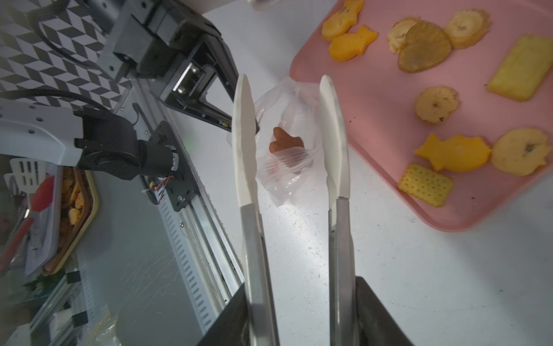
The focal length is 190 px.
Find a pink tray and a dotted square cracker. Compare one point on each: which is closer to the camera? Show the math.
Pink tray: pixel (377, 90), depth ≈ 25.4 cm
Dotted square cracker: pixel (423, 183), depth ≈ 21.2 cm
Depths: 21.2 < 25.4
Answer: dotted square cracker
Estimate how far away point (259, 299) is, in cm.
7.2
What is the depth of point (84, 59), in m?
0.441
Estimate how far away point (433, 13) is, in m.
0.237
